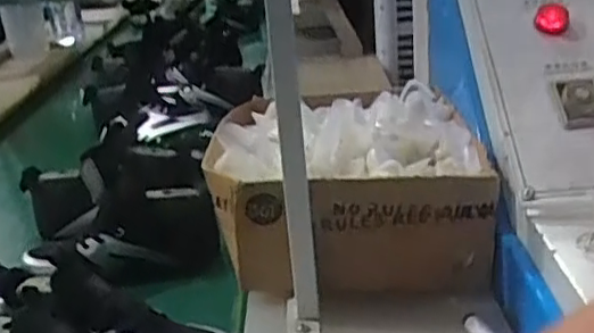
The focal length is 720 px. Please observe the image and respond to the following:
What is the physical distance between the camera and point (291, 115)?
58.5cm

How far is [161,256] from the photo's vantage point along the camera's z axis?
0.859 m

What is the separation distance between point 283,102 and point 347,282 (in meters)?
0.202

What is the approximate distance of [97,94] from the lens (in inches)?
53.26

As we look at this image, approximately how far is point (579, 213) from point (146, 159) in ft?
1.975

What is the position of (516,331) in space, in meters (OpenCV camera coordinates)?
(0.190, 0.143, 0.615)

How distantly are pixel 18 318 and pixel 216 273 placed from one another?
0.960 feet

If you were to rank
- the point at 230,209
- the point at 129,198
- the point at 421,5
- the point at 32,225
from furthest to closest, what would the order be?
1. the point at 421,5
2. the point at 32,225
3. the point at 129,198
4. the point at 230,209

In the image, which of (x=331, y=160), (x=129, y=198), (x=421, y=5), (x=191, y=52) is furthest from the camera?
(x=191, y=52)

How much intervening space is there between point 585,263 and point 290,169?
9.74 inches

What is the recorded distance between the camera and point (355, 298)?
0.689 metres

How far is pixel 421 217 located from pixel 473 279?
0.248 feet

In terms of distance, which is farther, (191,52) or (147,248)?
(191,52)

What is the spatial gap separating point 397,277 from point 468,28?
1.143 ft

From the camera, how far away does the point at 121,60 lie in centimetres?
152.5

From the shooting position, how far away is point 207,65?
1.515 m

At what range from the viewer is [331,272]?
687mm

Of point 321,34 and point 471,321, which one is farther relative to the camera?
point 321,34

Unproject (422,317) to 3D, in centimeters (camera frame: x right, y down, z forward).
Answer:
(11.7, 14.1, 66.4)

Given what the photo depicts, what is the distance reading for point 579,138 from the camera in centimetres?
67.4

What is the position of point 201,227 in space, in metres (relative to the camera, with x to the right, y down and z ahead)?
(-0.115, 0.074, 0.864)

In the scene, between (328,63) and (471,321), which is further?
(328,63)

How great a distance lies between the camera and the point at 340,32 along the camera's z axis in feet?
5.345
